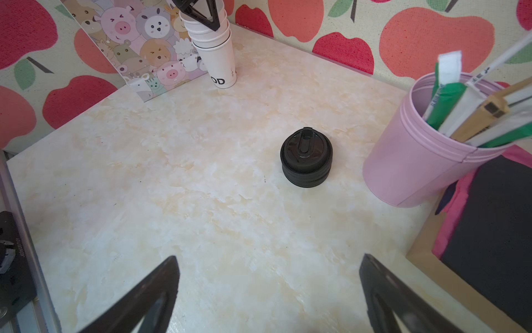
Does the black lid near (307, 148) appear on the right-hand side relative to the gripper? (Y/N)
Y

Distance between end-effector fingertips and the pink cup near (416, 161)? Report lengths in m.
0.218

